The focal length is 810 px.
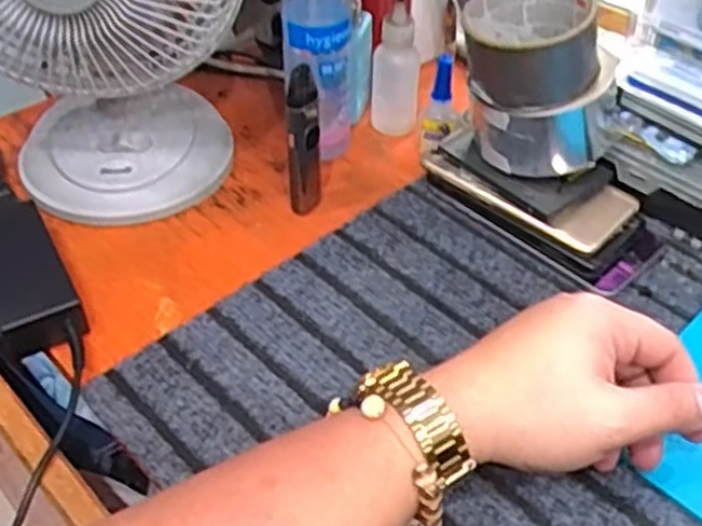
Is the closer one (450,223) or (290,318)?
(290,318)

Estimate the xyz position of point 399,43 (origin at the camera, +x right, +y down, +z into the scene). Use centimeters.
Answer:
(3.7, -16.8, 61.4)

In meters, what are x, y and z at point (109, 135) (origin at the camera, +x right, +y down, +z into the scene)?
(-0.180, -0.095, 0.605)

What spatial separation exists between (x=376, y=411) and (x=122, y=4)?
11.31 inches

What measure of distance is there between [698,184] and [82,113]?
0.451 metres

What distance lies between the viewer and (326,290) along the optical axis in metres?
0.525

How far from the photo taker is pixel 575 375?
14.64 inches

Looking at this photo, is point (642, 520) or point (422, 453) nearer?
point (422, 453)

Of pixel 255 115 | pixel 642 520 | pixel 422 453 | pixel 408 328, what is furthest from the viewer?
pixel 255 115

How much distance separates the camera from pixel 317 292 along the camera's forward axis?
0.524 meters

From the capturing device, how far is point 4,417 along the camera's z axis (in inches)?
18.19

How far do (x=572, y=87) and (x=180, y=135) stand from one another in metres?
0.288

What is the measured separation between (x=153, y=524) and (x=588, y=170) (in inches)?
14.38

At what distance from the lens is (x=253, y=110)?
0.685m

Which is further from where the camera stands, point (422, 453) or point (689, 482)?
point (689, 482)

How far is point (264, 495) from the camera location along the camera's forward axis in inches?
13.42

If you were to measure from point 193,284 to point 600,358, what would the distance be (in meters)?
0.269

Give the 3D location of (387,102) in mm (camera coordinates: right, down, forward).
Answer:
(29, -129, 648)

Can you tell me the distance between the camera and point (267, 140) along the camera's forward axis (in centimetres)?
65.8

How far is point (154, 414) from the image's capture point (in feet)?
1.506

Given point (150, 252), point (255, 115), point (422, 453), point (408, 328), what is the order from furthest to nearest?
point (255, 115) > point (150, 252) > point (408, 328) > point (422, 453)

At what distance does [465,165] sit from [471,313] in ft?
0.387

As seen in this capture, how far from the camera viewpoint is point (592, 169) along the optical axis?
0.554 m
